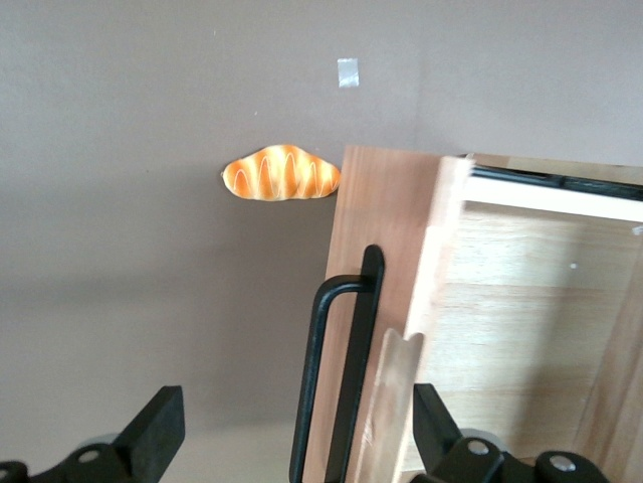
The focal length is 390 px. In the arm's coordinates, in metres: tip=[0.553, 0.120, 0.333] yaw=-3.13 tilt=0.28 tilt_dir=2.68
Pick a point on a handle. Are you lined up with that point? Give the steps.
Handle: pixel (367, 284)
Spot straight below the gripper: (243, 214)
Gap right in the picture ~ 0.057 m
Gap up in the picture ~ 0.008 m (as if seen from straight overhead; perspective puts the point's pixel below the landing spot)
Picture right, in the arm's axes = (cos(yaw), sin(yaw)) = (cos(-3.13), sin(-3.13)) = (-1.000, -0.012)
Picture up, in the arm's axes = (-sin(yaw), cos(yaw)) = (0.012, -1.000)
Move = gap right * picture right + gap up * picture up = 0.057 * (-1.000, -0.012) + 0.008 * (0.012, -1.000) = (-0.057, -0.009) m
New position = tip + move = (0.553, 0.120) + (-0.057, -0.009) = (0.496, 0.111) m
Distance to move = sqrt((-0.057)**2 + (-0.009)**2) = 0.058 m
Lined up (within 0.02 m)? 0.058 >= 0.02, so no
